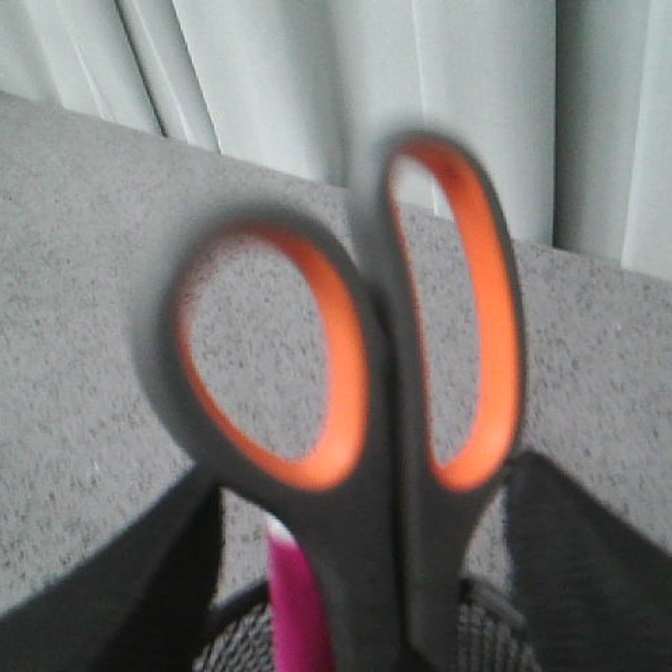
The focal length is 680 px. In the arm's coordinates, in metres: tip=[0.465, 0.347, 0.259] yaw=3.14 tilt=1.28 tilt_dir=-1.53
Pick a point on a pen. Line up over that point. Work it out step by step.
Pen: at (298, 604)
Spot straight below the gripper: (376, 507)
Offset right in the image ≈ -0.014 m
Offset up in the image ≈ -0.012 m
Image right, in the arm's axes = (cos(yaw), sin(yaw)) = (cos(3.14), sin(3.14)) = (-1.000, 0.002)
Image up, in the arm's axes = (-sin(yaw), cos(yaw)) = (-0.002, -1.000)
Move = offset right · image right + offset up · image up = -0.014 · (-1.000, 0.002) + (-0.012) · (-0.002, -1.000) = (0.014, 0.012) m
Goal = tip + move = (0.465, 0.347) + (0.014, 0.012) = (0.479, 0.359) m
Distance to move = √(0.014² + 0.012²) = 0.018 m
Lined up before the move (within 0.02 m)? 0.018 < 0.02, so yes
